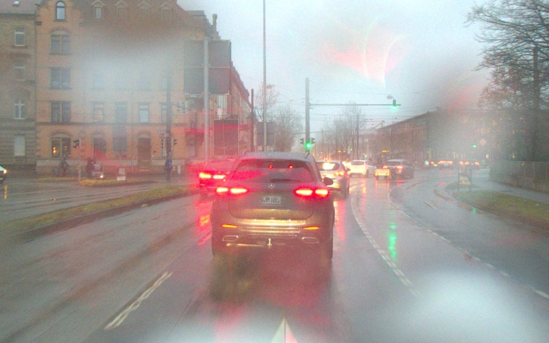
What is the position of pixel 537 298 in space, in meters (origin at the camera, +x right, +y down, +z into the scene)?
(3.06, 1.41, 7.73)

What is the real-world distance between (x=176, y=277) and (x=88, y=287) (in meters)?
1.16

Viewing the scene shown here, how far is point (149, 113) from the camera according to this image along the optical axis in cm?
7187

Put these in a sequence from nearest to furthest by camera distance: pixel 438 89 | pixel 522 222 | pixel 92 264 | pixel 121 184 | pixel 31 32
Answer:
1. pixel 92 264
2. pixel 522 222
3. pixel 438 89
4. pixel 121 184
5. pixel 31 32

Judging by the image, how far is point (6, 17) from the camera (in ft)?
227

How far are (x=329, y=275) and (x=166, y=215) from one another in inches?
93.8

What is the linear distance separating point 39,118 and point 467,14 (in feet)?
176

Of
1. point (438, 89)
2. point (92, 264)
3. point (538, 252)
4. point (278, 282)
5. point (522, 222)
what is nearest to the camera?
point (278, 282)

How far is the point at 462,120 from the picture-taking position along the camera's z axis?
30407 mm

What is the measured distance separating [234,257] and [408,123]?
23.0 meters

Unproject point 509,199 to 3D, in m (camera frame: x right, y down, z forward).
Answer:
(8.59, 0.98, 24.24)

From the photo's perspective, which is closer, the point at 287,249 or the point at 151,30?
the point at 287,249

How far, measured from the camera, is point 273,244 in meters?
9.19

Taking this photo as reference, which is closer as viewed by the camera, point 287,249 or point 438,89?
point 287,249

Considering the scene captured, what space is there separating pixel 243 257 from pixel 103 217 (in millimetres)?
8977

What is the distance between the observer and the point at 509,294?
314 inches

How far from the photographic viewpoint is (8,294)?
307 inches

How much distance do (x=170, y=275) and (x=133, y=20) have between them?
217 feet

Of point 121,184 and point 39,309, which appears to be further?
point 121,184

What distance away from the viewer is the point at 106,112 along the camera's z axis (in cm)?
7104

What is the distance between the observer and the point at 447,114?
3058 centimetres

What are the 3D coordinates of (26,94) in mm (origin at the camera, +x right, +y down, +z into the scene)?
(-25600, -7645, 69765)

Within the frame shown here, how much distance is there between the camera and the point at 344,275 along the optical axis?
9.12m
